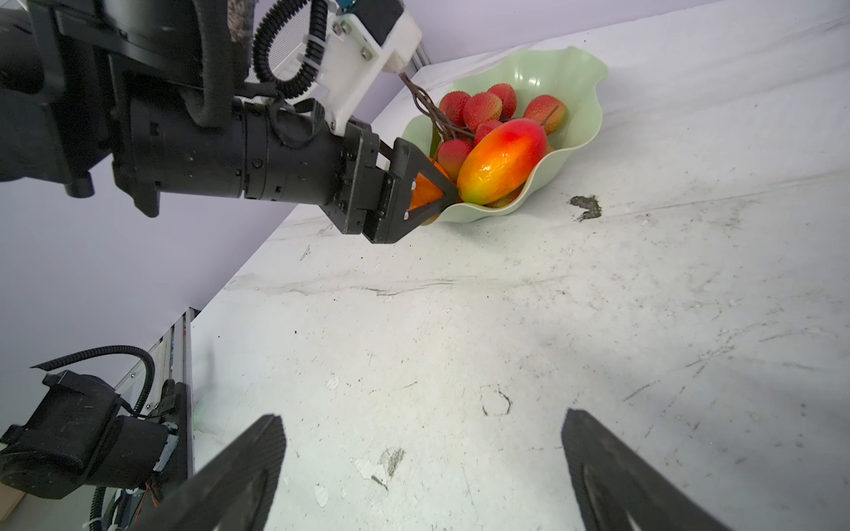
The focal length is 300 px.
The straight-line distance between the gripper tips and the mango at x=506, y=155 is 0.20 m.
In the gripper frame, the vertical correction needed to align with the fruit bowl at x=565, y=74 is 0.10 m up.
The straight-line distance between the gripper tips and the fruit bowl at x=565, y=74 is 0.33 m.
